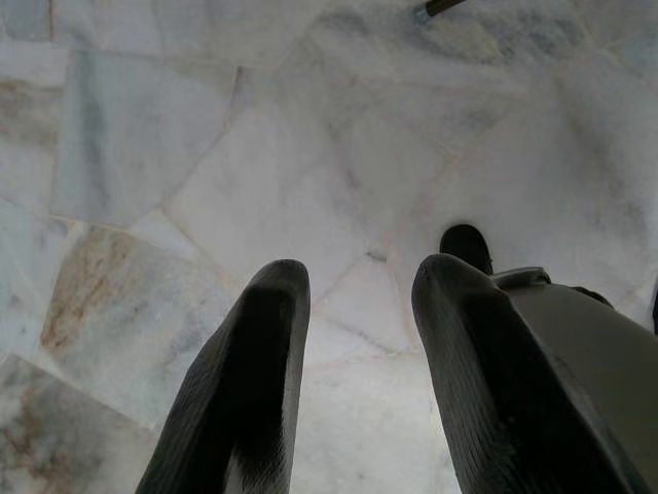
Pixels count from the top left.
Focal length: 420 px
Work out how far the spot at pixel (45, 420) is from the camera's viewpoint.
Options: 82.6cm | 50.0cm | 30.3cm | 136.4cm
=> 82.6cm
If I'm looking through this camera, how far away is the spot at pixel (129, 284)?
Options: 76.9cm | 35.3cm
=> 76.9cm
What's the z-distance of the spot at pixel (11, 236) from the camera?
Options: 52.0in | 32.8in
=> 32.8in
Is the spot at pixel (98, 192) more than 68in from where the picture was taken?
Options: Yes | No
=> No
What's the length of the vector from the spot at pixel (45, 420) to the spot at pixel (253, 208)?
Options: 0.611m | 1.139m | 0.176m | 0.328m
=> 0.611m
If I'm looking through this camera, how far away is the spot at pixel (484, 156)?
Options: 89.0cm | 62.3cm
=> 62.3cm
